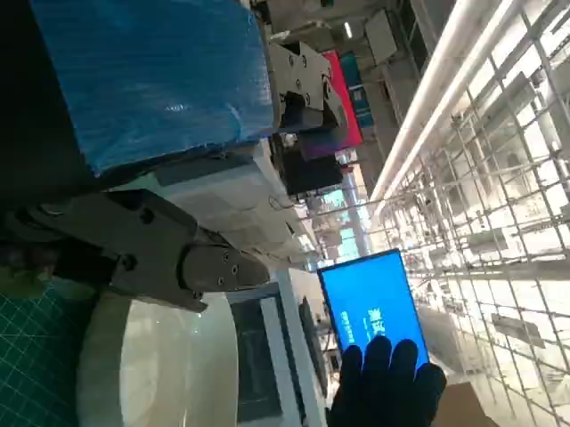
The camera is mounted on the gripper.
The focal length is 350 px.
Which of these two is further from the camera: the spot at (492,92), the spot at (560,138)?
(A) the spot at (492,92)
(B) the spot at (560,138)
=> (A)
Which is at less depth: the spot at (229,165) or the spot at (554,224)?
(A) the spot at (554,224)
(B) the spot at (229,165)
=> (B)
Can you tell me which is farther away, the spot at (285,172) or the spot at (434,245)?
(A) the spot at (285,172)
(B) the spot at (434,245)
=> (B)
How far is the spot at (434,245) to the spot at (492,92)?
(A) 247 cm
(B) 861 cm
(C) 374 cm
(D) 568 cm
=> (A)
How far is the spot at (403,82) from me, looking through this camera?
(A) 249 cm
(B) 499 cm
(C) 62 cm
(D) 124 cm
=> (B)
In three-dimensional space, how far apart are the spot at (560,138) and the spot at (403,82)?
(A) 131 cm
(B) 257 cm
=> (B)
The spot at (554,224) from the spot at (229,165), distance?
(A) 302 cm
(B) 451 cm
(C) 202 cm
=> (A)
